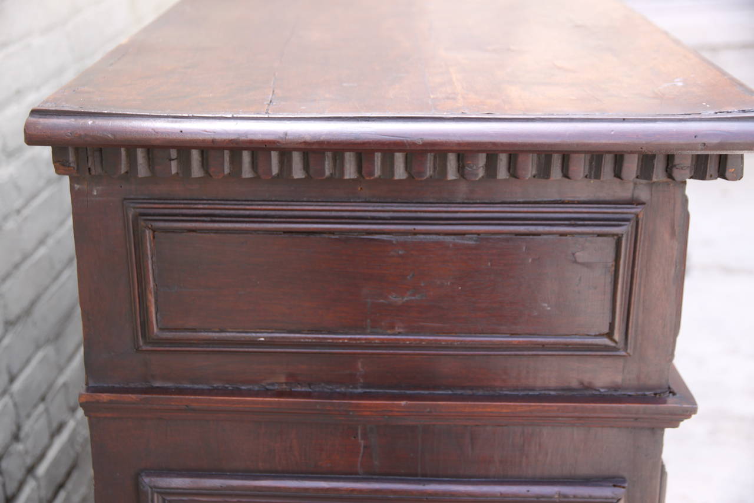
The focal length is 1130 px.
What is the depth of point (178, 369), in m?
0.983
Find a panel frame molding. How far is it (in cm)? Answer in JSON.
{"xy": [380, 222], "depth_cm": 93.2}
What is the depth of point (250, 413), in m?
0.991
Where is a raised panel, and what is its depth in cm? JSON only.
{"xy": [382, 276], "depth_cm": 94.8}
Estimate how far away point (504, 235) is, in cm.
93.3
